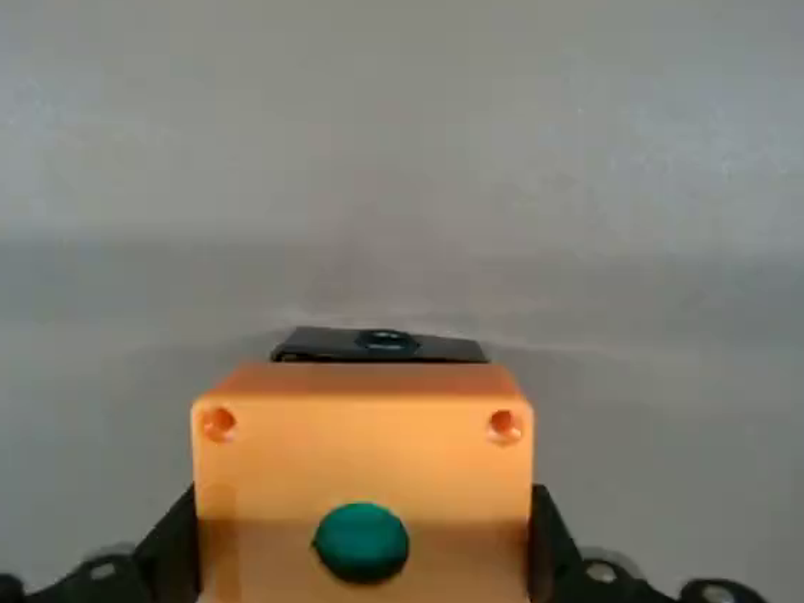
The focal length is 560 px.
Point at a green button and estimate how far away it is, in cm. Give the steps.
Position in the image: (360, 543)
Opposite edges: (311, 543), (409, 543)
Size in the image = 409 - 311 = 98 px
Physical size ≈ 2.2 cm
Distance = focal length · physical size / size in the image = 560 · 2.2 / 98 = 12.6 cm
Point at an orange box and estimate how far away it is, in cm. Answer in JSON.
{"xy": [286, 467], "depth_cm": 12.4}
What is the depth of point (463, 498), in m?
0.12
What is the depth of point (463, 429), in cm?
12.3
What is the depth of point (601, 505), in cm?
21.1
